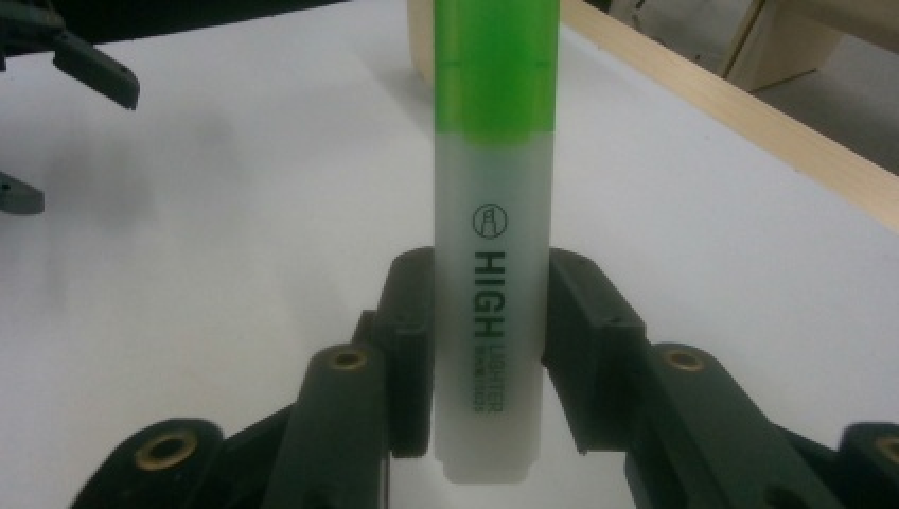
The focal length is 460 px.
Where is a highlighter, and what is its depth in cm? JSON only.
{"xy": [495, 34], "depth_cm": 8.3}
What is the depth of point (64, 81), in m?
0.347
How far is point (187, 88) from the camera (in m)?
0.347
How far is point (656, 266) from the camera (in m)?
0.254
